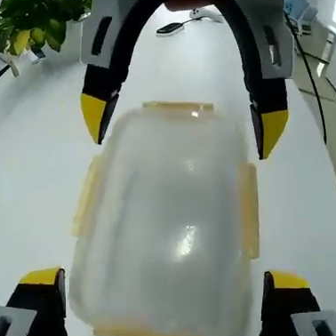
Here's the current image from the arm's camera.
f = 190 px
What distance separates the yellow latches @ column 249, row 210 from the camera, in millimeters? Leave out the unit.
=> 179
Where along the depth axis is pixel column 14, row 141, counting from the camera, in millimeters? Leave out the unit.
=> 279
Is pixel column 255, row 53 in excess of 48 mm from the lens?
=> Yes.
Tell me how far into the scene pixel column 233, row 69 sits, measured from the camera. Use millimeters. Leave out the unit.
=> 320
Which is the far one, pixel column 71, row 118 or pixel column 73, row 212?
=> pixel column 71, row 118
